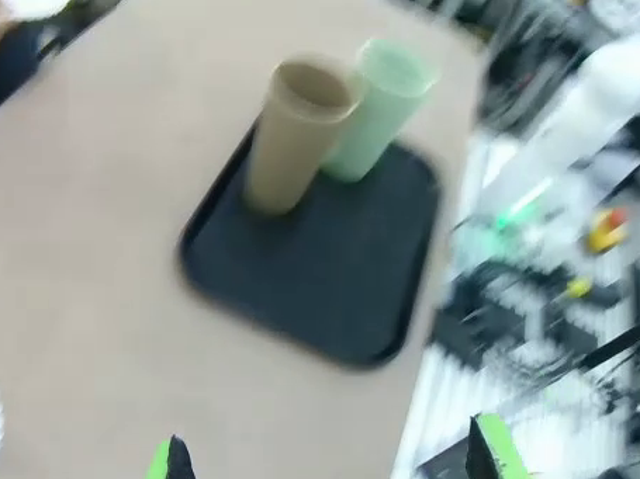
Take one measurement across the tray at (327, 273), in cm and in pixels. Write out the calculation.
Real size ≈ 27.3 cm
Opposite edges: (196, 211), (422, 266)
Apparent size = √((422 - 196)² + (266 - 211)²) = 233 px
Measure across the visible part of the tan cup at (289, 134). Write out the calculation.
Real size ≈ 7.4 cm
Opposite edges: (260, 118), (326, 154)
Apparent size = √((326 - 260)² + (154 - 118)²) = 75 px
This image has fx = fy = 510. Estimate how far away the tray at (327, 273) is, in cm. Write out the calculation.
Depth = focal length × real size / apparent size = 510 × 27.3 / 233 = 59.8 cm
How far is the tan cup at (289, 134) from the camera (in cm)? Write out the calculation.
Depth = focal length × real size / apparent size = 510 × 7.4 / 75 = 50.3 cm
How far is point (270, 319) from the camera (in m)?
0.508
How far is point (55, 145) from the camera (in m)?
0.541
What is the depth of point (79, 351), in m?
0.445
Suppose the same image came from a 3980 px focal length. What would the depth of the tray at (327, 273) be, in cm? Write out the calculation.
Depth = focal length × real size / apparent size = 3980 × 27.3 / 233 = 466.3 cm
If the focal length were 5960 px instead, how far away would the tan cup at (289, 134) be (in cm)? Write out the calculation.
Depth = focal length × real size / apparent size = 5960 × 7.4 / 75 = 588.1 cm
